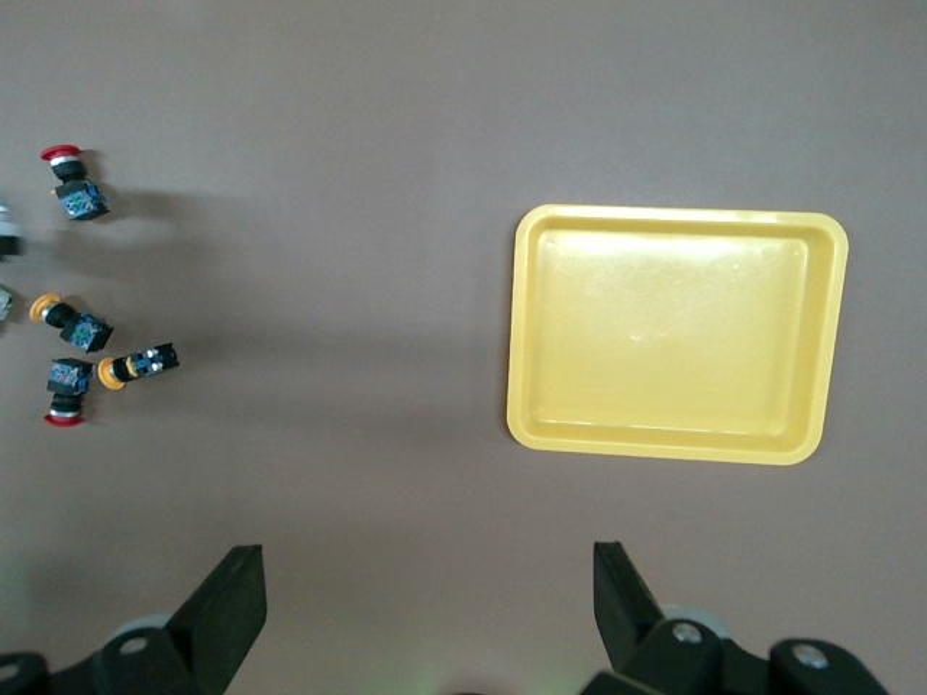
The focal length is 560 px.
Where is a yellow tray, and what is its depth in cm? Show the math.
Location: (674, 332)
Opposite edges: (511, 323), (834, 340)
Size in pixels = √((834 − 511)² + (340 − 323)²) = 323 px
Real size ≈ 33.8 cm
Distance from the camera = focal length × real size ÷ size in pixels = 560 × 33.8 ÷ 323 = 58.6 cm
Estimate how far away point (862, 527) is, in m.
0.63
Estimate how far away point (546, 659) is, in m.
0.69
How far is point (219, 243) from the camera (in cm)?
64.9
